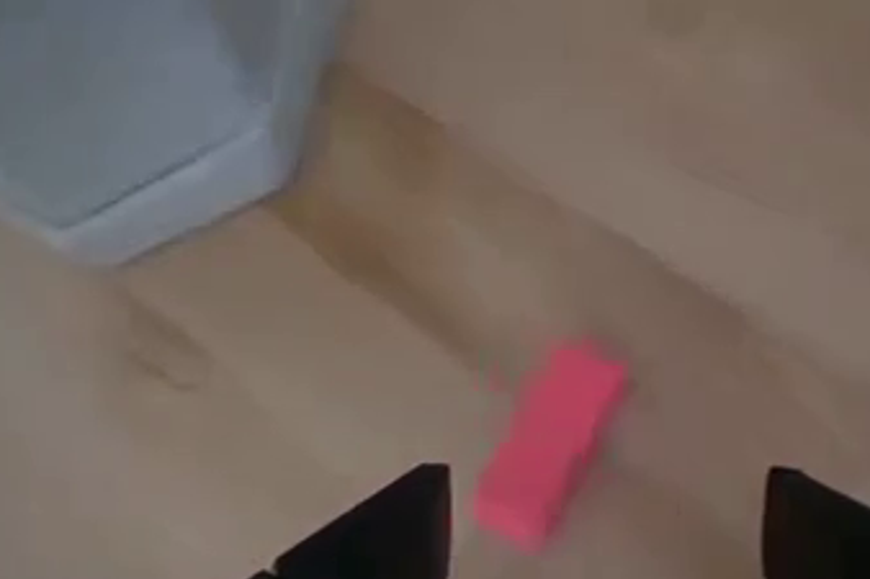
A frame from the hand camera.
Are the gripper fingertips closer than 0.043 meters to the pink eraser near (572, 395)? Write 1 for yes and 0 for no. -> 0
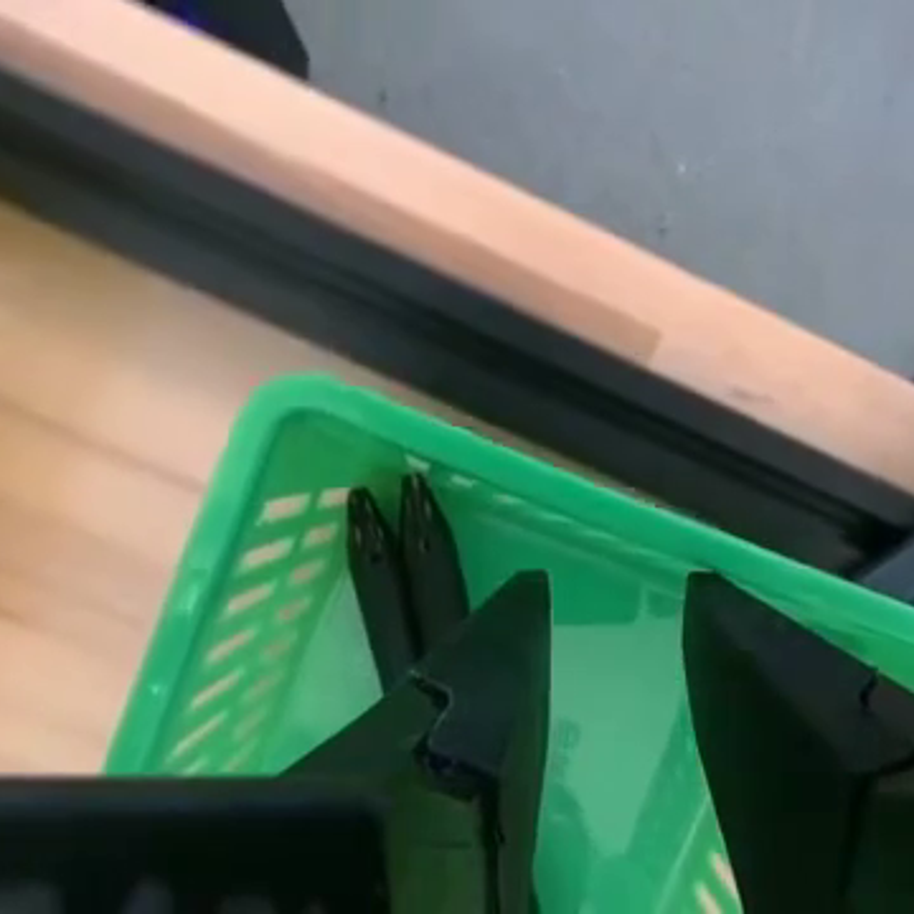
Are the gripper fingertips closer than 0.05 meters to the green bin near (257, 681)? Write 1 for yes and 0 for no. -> 0
